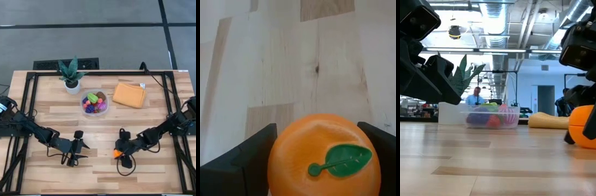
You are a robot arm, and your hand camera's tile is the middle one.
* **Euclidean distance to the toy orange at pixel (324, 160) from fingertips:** 3.8 centimeters
